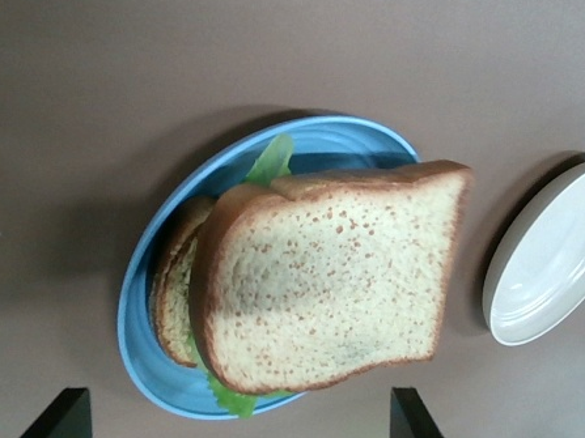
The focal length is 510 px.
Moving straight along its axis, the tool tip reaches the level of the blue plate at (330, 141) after 4.6 inches.
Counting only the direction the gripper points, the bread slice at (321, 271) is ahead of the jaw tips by 2.4 inches.
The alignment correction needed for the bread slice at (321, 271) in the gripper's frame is 1.2 inches right and 1.1 inches up.
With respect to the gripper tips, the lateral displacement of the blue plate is 1.6 inches right.
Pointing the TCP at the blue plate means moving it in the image up.
